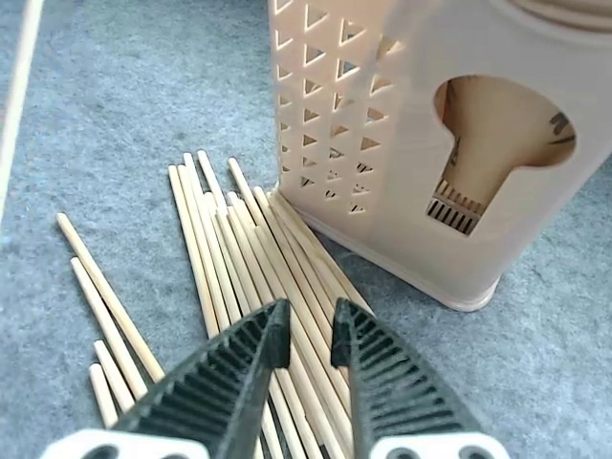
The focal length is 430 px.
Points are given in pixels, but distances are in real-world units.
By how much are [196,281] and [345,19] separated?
15.1cm

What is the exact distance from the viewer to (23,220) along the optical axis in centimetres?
25.4

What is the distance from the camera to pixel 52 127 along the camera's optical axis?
300 millimetres

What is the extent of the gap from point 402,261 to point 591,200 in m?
0.153

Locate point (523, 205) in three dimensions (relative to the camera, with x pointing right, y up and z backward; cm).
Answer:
(8.0, 1.0, -16.8)

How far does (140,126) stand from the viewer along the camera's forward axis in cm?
30.6

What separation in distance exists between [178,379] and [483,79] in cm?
13.4

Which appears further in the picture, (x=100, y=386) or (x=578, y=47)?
(x=100, y=386)

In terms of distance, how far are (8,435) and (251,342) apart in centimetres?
15.3

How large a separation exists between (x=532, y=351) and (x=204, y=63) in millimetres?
314

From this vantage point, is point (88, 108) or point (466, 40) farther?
point (88, 108)

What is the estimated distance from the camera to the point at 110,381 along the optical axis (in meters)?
0.202

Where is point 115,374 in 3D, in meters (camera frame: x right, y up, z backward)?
(-0.095, -0.068, -0.203)

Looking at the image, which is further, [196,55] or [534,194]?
[196,55]

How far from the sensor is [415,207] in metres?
0.203

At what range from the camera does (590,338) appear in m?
0.233

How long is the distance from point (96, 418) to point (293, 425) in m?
0.089

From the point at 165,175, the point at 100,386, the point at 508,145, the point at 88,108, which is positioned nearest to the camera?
the point at 508,145

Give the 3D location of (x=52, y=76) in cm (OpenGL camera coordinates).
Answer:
(-20.4, 11.7, -33.1)

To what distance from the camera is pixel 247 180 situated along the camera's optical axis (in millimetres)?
284

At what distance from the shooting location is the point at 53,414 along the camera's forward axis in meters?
0.195

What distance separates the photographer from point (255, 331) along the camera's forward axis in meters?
0.120

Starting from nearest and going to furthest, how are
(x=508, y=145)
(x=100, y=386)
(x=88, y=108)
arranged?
(x=508, y=145), (x=100, y=386), (x=88, y=108)
